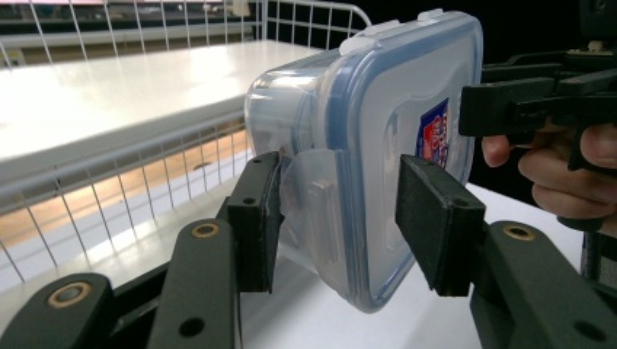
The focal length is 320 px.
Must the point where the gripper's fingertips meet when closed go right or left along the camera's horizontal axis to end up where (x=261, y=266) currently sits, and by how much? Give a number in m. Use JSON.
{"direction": "left", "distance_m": 0.021}

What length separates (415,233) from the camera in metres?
0.088

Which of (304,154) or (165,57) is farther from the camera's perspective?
(165,57)

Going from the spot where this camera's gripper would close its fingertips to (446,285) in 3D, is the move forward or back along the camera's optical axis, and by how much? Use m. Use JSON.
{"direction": "back", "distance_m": 0.035}

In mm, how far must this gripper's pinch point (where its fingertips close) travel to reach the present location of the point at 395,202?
27

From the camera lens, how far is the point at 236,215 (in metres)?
0.075

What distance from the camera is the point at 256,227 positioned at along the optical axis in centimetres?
7.5

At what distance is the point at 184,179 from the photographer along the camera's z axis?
0.471m

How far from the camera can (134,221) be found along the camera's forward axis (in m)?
0.384

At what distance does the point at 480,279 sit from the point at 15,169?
0.179 metres

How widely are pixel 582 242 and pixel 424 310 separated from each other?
0.861 feet

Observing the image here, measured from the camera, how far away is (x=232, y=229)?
0.232 ft

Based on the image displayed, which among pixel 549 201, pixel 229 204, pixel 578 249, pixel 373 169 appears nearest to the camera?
pixel 229 204

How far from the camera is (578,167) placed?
163 millimetres

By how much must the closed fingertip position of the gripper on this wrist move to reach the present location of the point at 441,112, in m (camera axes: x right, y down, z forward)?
(0.054, -0.032, 0.040)

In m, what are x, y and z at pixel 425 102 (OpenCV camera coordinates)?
(0.049, -0.030, 0.132)

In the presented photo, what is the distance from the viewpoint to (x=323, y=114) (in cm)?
9.1

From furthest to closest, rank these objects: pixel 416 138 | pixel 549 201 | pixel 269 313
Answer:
pixel 269 313
pixel 549 201
pixel 416 138

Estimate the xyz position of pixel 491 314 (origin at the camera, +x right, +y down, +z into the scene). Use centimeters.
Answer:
(3.8, 2.9, 6.5)

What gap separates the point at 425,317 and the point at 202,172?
36.3 centimetres

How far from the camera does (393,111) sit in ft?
0.348

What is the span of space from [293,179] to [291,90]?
3.0 cm

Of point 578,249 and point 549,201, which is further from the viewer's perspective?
point 578,249

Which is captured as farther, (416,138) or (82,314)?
(416,138)

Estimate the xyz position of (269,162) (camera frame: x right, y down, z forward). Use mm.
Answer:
(-12, -4, 100)

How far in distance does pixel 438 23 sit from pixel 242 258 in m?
0.121

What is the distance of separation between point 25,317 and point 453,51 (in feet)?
0.544
